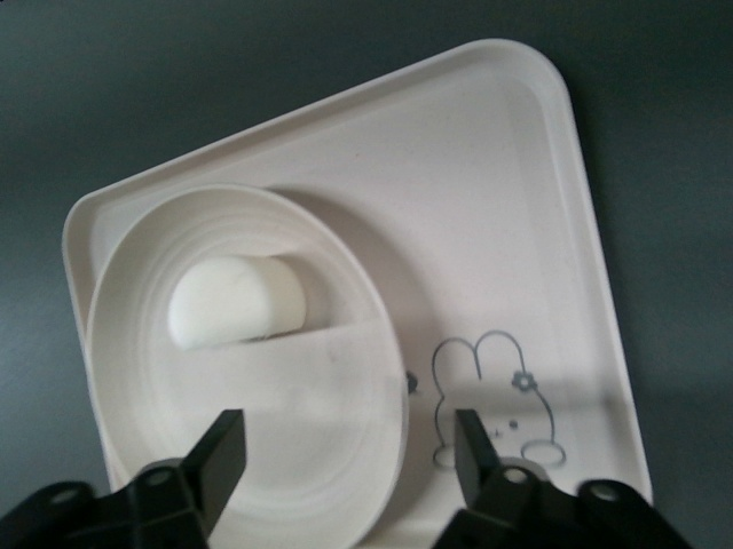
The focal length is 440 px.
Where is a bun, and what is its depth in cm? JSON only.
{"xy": [236, 301], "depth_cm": 19.7}
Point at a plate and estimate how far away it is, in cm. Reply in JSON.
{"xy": [378, 332], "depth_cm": 21.2}
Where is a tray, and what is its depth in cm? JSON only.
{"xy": [515, 172], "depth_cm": 18.4}
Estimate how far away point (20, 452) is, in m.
0.325
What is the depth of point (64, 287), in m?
0.297
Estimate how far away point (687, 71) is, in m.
0.163
